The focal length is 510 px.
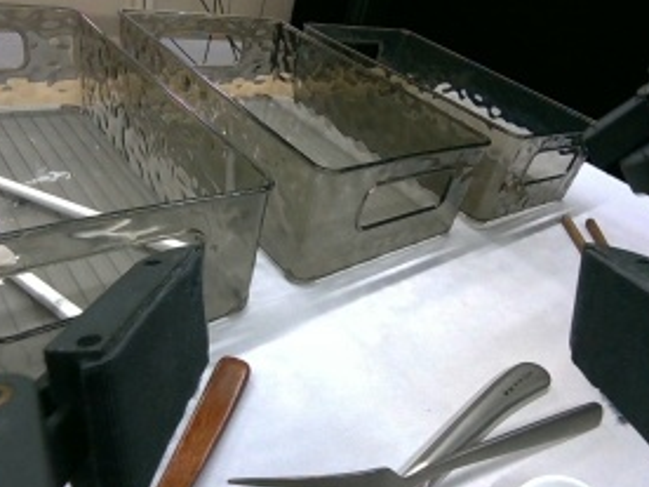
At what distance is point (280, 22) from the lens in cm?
49.9

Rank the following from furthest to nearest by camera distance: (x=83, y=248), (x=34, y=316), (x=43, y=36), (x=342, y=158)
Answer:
(x=342, y=158) → (x=43, y=36) → (x=34, y=316) → (x=83, y=248)

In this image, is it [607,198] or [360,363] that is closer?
[360,363]

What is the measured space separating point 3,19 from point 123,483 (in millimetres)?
391

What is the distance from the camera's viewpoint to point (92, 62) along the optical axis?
1.209 ft

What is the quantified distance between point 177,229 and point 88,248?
0.034 meters

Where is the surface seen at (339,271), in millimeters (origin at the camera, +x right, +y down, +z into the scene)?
(10, 17, 314)

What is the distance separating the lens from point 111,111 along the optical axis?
0.363 metres

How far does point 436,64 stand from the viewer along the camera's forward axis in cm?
56.7

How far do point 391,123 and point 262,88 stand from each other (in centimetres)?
16.7

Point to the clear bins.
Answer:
(205,107)

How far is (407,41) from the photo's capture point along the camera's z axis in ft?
1.937

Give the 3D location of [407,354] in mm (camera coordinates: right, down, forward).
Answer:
(45, 59, 271)

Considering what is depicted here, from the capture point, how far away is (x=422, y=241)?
35.8 centimetres

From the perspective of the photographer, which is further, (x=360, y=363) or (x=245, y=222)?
(x=360, y=363)

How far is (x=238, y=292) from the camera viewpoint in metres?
0.257

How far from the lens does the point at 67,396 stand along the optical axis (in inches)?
2.27

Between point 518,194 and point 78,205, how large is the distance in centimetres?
31.8
